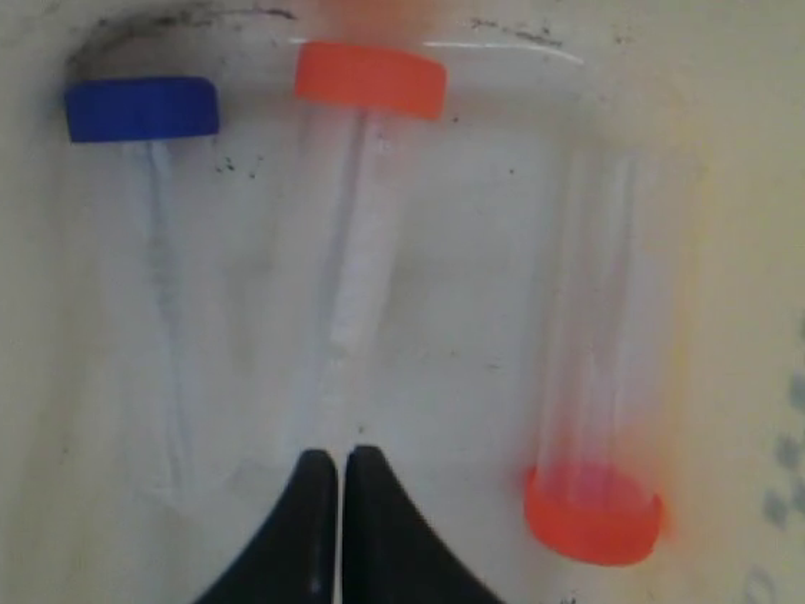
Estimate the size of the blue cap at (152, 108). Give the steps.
Physical span ~ 3.4 cm
Endpoints: (66, 112), (218, 106)
Span in pixels = sqrt((218 - 66)**2 + (112 - 106)**2) = 152 px
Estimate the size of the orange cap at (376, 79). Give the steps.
Physical span ~ 3.5 cm
Endpoints: (298, 67), (445, 90)
Span in pixels = sqrt((445 - 298)**2 + (90 - 67)**2) = 149 px
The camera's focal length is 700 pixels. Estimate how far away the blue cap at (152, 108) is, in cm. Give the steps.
Depth = focal length * physical span / span in pixels = 700 * 3.4 / 152 = 15.7 cm
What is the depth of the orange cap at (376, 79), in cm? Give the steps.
Depth = focal length * physical span / span in pixels = 700 * 3.5 / 149 = 16.4 cm
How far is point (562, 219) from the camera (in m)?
0.182
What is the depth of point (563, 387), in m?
0.193
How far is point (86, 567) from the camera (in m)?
0.212
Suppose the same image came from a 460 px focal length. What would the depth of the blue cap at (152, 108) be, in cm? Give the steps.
Depth = focal length * physical span / span in pixels = 460 * 3.4 / 152 = 10.3 cm
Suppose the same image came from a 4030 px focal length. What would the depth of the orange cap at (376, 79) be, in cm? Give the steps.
Depth = focal length * physical span / span in pixels = 4030 * 3.5 / 149 = 94.7 cm
